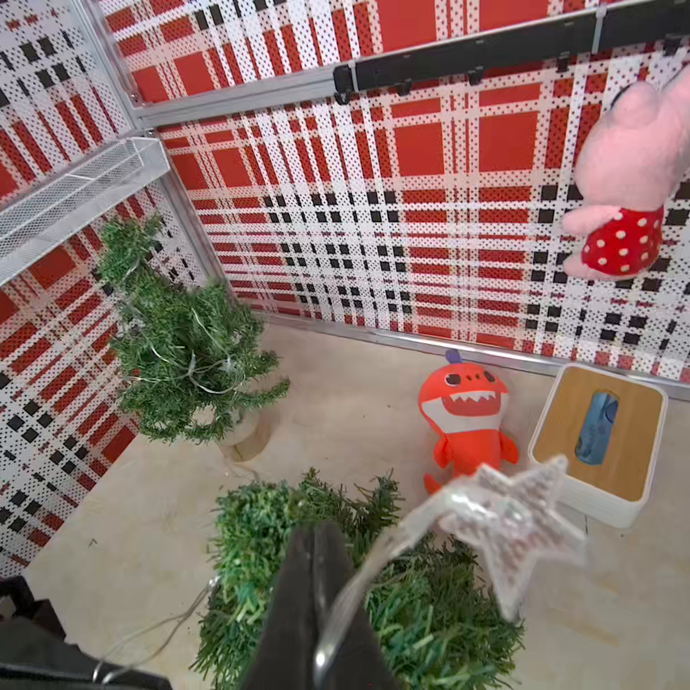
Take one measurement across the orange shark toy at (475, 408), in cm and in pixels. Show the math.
Real span ≈ 11.2 cm
Endpoints: (427, 418), (506, 403)
Span in the image = √((506 - 427)² + (418 - 403)²) = 80 px
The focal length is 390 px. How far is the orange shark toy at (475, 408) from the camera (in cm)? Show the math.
Depth = focal length × real span / span in the image = 390 × 11.2 / 80 = 54.6 cm
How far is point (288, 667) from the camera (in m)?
0.059
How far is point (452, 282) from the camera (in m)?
0.699
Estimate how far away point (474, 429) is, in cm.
53.1
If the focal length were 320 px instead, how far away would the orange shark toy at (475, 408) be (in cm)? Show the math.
Depth = focal length × real span / span in the image = 320 × 11.2 / 80 = 44.8 cm
